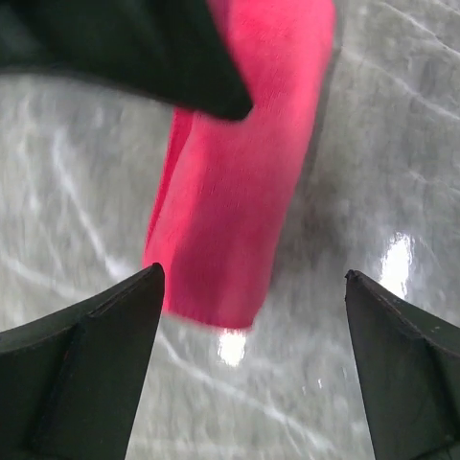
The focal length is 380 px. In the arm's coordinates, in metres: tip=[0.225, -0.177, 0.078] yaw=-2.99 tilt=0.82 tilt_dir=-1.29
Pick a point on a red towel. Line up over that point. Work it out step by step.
Red towel: at (230, 174)
Where the gripper would land: (263, 267)
Gap right in the picture: about -0.014 m
Gap up in the picture: about 0.042 m
Picture right, in the arm's axes = (cos(yaw), sin(yaw)) = (cos(-2.99), sin(-2.99)) = (-0.989, -0.151)
Picture up, in the arm's axes = (-sin(yaw), cos(yaw)) = (0.151, -0.989)
Move = gap right * picture right + gap up * picture up = -0.014 * (-0.989, -0.151) + 0.042 * (0.151, -0.989) = (0.020, -0.039) m
Goal = tip + move = (0.225, -0.177) + (0.020, -0.039) = (0.245, -0.216) m
Length of the move = sqrt(0.020^2 + (-0.039)^2) = 0.044 m
Lined up before the move (within 0.02 m)? 0.044 >= 0.02, so no
